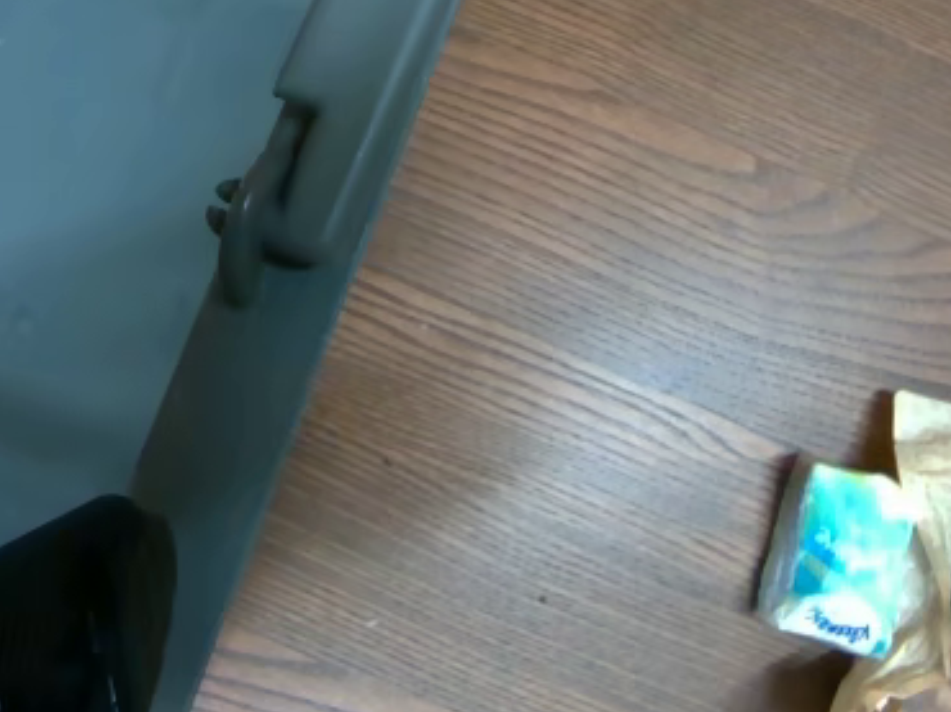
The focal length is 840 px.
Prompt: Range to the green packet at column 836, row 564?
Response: 34.9 centimetres

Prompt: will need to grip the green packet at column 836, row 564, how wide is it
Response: 5.6 centimetres

